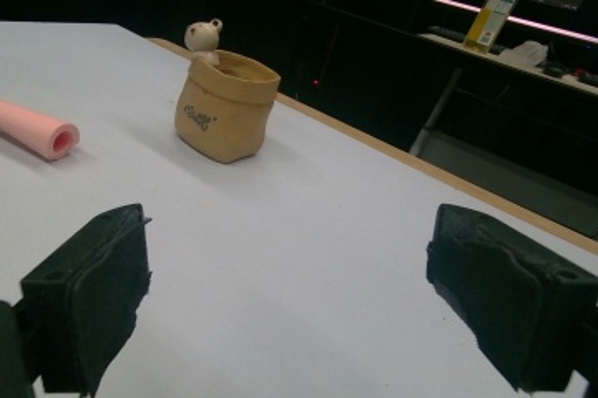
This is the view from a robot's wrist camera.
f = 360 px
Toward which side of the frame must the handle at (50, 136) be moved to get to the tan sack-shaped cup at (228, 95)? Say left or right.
Right
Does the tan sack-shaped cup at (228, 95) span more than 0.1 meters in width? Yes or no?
No
